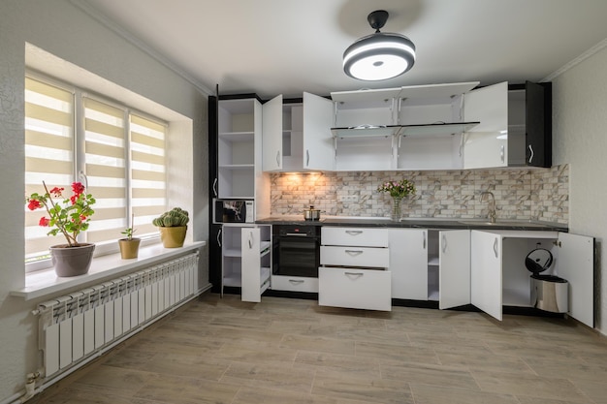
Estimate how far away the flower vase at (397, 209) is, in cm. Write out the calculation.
Edges: (396, 197), (396, 221)
Real span ~ 27.8 cm
Apparent span = 221 - 197 = 24 px
Focal length ~ 280 px
Distance from the camera = focal length * real span / apparent span = 280 * 27.8 / 24 = 324.3 cm
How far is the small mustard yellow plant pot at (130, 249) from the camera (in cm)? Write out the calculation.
Edges: (118, 242), (140, 242)
Real span ~ 16.9 cm
Apparent span = 140 - 118 = 22 px
Distance from the camera = focal length * real span / apparent span = 280 * 16.9 / 22 = 215.1 cm
